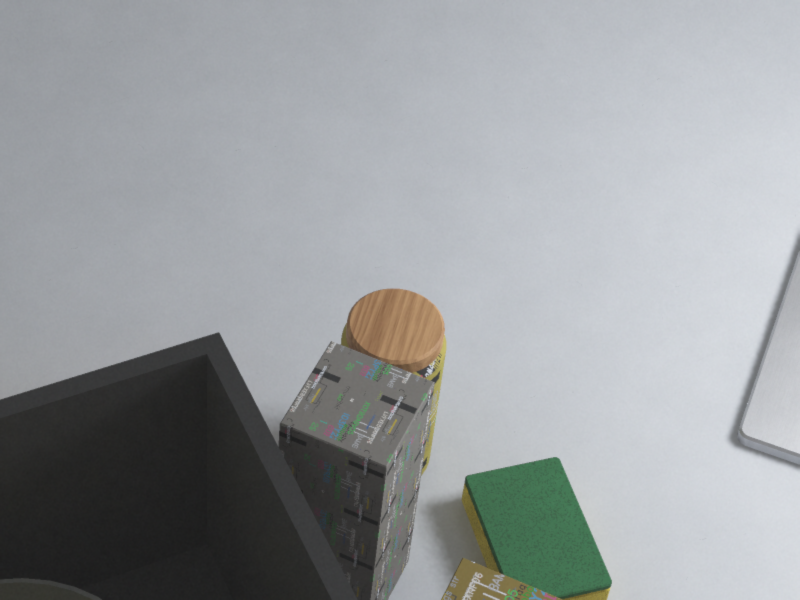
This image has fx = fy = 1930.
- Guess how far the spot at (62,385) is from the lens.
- 118cm
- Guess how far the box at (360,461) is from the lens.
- 117cm
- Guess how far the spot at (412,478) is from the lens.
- 126cm
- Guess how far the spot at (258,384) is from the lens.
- 146cm
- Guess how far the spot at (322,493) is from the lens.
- 122cm
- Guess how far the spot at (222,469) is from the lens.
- 125cm
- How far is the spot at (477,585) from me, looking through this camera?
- 129cm
